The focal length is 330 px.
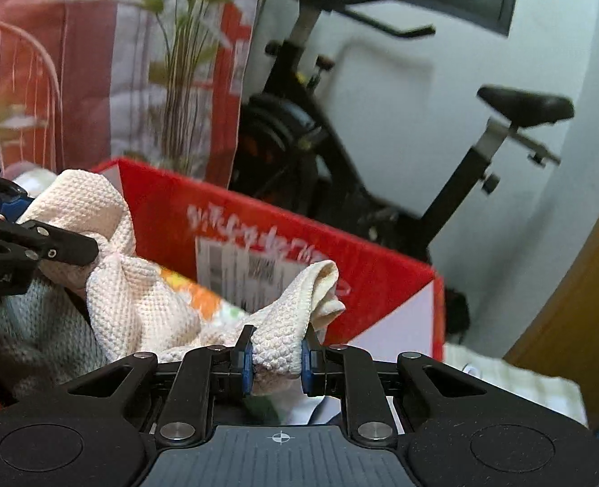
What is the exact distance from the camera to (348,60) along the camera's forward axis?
1.04m

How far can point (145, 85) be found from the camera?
1.991 feet

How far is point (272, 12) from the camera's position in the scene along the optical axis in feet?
2.99

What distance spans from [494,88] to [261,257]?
27.46 inches

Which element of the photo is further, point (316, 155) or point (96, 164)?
point (316, 155)

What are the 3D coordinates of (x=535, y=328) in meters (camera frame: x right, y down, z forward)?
(0.429, 0.148, 0.483)

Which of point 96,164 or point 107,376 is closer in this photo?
point 107,376

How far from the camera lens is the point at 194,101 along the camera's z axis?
0.74m

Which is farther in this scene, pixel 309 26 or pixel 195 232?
pixel 309 26

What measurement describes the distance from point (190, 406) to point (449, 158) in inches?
43.62

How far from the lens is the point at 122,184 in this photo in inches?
11.49

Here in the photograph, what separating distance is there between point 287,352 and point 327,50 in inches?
47.37

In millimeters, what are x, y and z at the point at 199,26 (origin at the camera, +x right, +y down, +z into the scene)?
(-218, -500, 630)

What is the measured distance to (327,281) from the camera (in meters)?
0.15

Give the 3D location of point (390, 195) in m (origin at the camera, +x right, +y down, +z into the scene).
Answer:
(0.318, -0.169, 1.143)

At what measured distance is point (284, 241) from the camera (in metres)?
0.26

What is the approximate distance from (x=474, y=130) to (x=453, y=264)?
0.47 metres

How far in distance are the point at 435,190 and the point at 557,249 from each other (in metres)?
0.52

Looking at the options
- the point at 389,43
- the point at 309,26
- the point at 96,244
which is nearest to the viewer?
the point at 96,244

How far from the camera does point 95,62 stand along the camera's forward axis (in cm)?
48.1

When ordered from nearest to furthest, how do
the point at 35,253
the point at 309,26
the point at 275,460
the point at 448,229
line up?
the point at 275,460 < the point at 35,253 < the point at 309,26 < the point at 448,229

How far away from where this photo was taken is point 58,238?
136 mm

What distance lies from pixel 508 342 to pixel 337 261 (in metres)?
0.64
